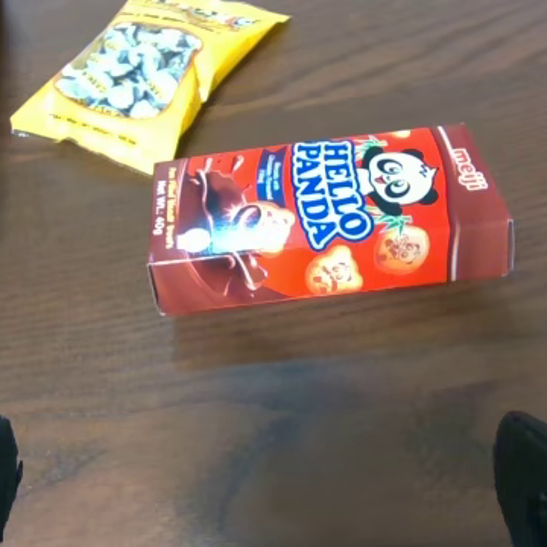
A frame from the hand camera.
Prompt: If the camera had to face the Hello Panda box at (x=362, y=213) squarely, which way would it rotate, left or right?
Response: Right.

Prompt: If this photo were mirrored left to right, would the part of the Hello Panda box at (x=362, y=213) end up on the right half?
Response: No.

